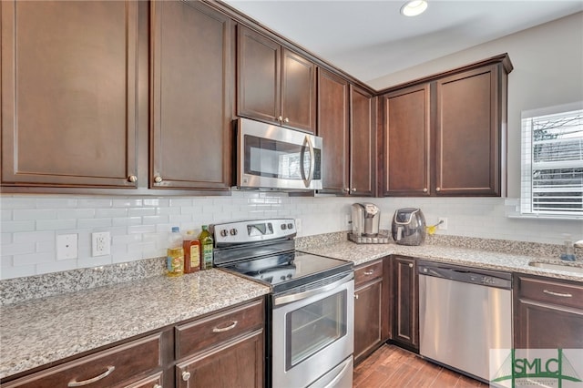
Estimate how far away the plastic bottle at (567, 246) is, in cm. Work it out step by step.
Edges: (569, 234), (565, 261)
Real span ≈ 20.1 cm
Span in pixels = √((569 − 565)² + (261 − 234)²) = 27 px
Focal length ≈ 280 px
Distance from the camera = focal length × real span ÷ span in pixels = 280 × 20.1 ÷ 27 = 208.4 cm
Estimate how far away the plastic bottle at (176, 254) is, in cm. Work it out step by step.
Edges: (175, 226), (175, 276)
Real span ≈ 29.1 cm
Span in pixels = 276 − 226 = 50 px
Distance from the camera = focal length × real span ÷ span in pixels = 280 × 29.1 ÷ 50 = 163.0 cm
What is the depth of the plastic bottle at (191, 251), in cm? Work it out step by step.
Edges: (190, 230), (193, 272)
Real span ≈ 25.5 cm
Span in pixels = √((193 − 190)² + (272 − 230)²) = 42 px
Distance from the camera = focal length × real span ÷ span in pixels = 280 × 25.5 ÷ 42 = 170.0 cm
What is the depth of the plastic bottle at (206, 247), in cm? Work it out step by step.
Edges: (204, 224), (208, 269)
Real span ≈ 27.9 cm
Span in pixels = √((208 − 204)² + (269 − 224)²) = 45 px
Distance from the camera = focal length × real span ÷ span in pixels = 280 × 27.9 ÷ 45 = 173.6 cm
